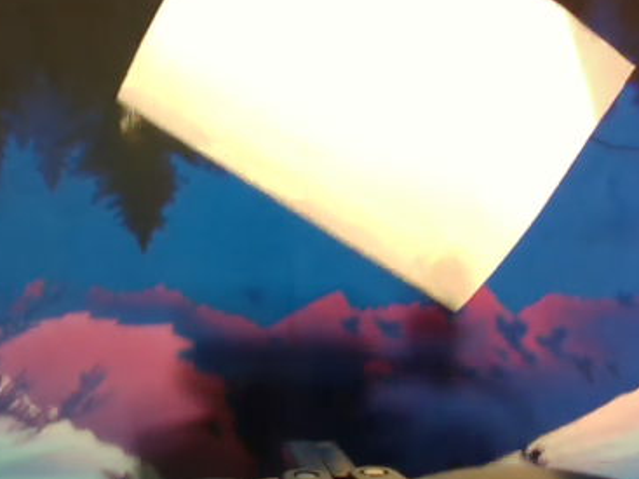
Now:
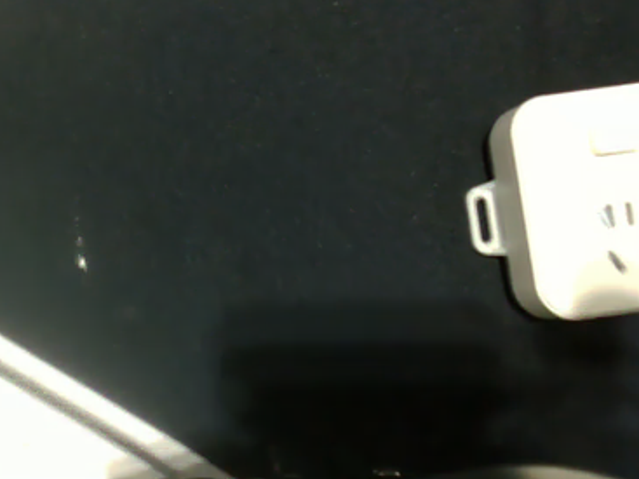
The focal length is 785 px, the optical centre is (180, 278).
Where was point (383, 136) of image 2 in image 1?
out of view
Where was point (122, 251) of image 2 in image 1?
out of view
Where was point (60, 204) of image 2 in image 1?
out of view
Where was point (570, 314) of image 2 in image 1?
out of view
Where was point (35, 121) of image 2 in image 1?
out of view
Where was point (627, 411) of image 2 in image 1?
out of view
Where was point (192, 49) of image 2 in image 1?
out of view
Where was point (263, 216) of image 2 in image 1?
out of view
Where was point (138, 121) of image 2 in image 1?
out of view
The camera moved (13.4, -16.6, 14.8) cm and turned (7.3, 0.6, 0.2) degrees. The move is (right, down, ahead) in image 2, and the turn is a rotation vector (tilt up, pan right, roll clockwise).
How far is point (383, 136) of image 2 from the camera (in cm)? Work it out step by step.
Same point in image 1: out of view, so can't triangulate
Estimated depth ~ 28.0 cm
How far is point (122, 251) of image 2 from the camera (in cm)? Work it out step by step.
Same point in image 1: out of view, so can't triangulate
Estimated depth ~ 27.8 cm
